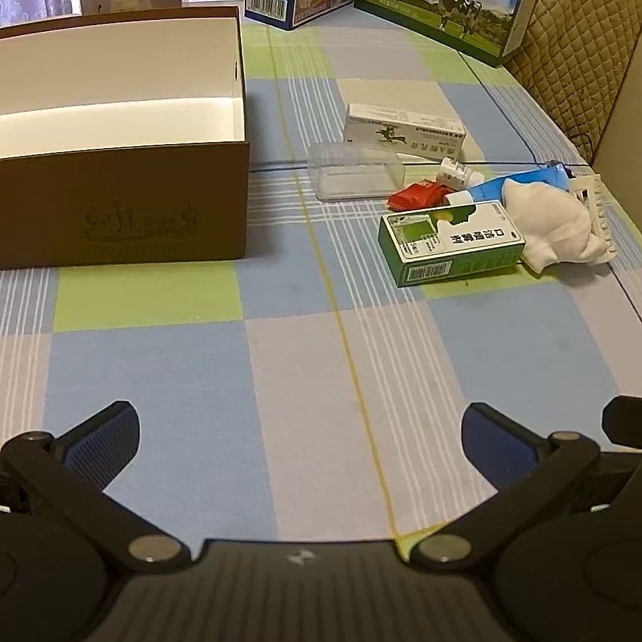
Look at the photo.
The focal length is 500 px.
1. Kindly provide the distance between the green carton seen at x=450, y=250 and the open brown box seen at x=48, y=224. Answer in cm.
roughly 31.2cm
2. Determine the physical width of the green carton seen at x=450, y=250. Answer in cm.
roughly 6.4cm
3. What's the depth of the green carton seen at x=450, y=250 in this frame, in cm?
roughly 38.0cm
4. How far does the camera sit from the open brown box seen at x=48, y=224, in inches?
roughly 13.2in
